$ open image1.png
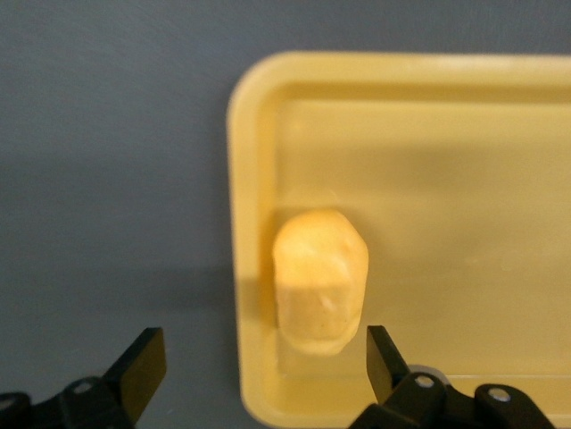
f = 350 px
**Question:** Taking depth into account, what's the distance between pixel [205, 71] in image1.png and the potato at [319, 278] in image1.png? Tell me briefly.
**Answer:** Just about 14.4 cm.

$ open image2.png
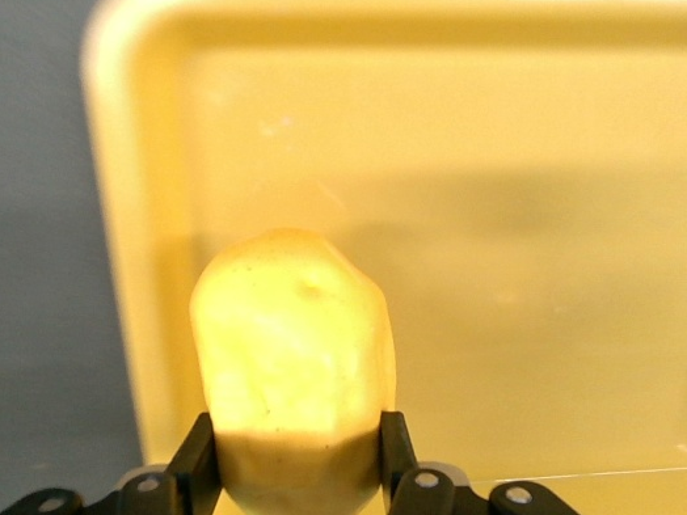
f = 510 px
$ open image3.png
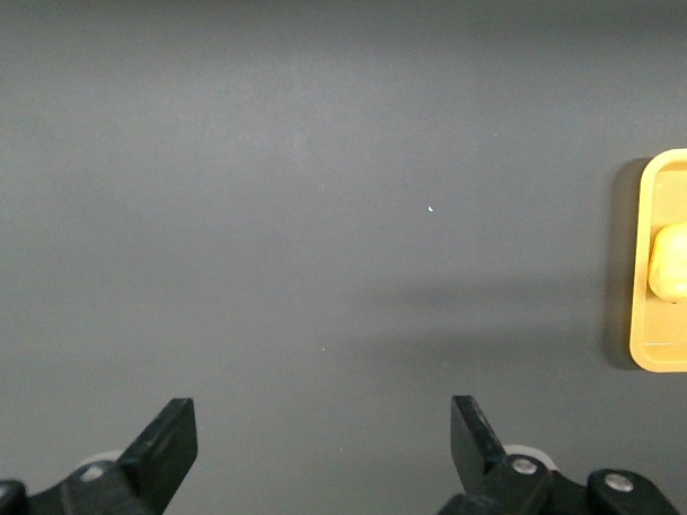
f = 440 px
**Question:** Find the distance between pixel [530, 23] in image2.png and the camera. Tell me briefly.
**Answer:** Roughly 19.4 cm from the viewpoint.

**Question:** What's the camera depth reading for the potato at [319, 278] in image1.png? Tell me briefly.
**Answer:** Its depth is about 20.8 cm.

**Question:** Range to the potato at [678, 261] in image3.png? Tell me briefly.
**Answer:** The camera is 47.8 cm from the potato at [678, 261] in image3.png.

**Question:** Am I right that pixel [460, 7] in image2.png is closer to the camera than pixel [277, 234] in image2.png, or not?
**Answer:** no

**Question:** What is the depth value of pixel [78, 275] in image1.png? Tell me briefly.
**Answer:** It's about 25.7 cm away.

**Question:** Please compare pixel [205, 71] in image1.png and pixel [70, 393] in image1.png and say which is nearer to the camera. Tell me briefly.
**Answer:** Pixel [70, 393] in image1.png is in front.

